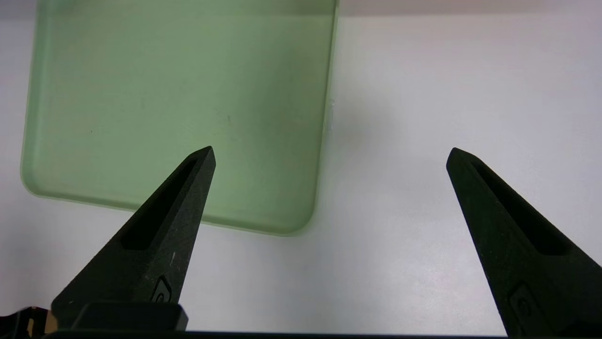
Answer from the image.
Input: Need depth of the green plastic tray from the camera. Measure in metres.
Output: 0.362 meters
